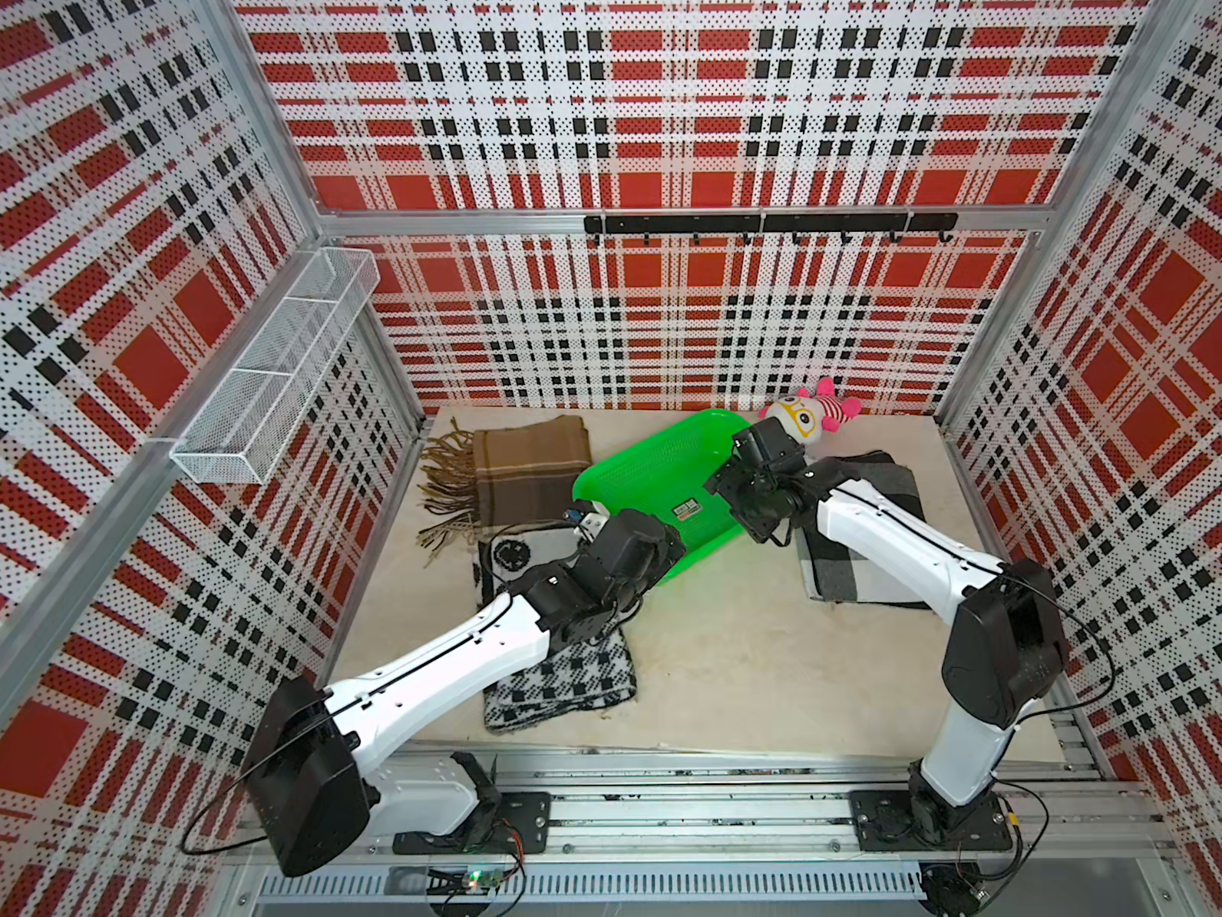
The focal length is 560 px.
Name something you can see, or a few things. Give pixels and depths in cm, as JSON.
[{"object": "white wire mesh shelf", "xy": [240, 436], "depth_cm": 69.5}, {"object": "black hook rail", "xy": [695, 224], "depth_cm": 89.8}]
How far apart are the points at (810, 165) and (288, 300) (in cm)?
79.8
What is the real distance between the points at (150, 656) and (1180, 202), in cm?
135.1
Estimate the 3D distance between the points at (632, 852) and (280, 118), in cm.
112.3
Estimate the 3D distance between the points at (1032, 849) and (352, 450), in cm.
119.8
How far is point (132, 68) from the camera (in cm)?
61.3
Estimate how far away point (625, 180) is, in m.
0.884
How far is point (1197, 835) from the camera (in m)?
0.707
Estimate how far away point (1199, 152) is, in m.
0.696
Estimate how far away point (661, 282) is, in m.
1.038
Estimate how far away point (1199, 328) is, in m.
0.695
